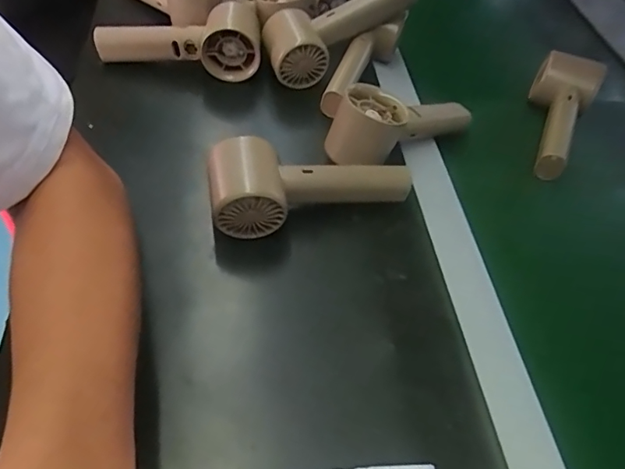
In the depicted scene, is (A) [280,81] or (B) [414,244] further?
(A) [280,81]

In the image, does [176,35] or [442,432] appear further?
[176,35]

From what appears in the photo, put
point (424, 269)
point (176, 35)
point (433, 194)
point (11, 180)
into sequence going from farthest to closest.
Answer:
point (176, 35) → point (433, 194) → point (424, 269) → point (11, 180)

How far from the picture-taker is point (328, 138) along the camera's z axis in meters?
0.41

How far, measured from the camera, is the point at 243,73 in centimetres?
47.9

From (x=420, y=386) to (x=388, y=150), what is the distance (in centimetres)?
21.4

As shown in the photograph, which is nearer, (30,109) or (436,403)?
(30,109)

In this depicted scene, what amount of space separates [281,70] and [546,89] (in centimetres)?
28.5

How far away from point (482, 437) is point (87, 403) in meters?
0.23

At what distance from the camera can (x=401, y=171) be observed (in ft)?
1.26

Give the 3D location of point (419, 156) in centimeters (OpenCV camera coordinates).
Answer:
(9.9, -7.1, 43.9)

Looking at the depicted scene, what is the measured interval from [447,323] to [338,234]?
0.11 meters

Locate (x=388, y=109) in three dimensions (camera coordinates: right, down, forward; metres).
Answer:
(0.065, -0.107, 0.408)

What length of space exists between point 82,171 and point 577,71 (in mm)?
475

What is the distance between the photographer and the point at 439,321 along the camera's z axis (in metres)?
0.34

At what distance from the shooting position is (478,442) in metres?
0.29

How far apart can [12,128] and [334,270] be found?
0.22m

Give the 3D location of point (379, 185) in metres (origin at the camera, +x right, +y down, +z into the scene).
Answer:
(0.053, -0.039, 0.382)

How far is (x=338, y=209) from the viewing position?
0.39 m

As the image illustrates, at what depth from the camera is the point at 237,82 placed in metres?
0.49

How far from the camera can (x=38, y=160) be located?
25.8 cm

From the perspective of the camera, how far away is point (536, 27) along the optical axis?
85.4 cm

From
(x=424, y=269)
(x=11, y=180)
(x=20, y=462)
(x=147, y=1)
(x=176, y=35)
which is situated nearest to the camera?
(x=20, y=462)
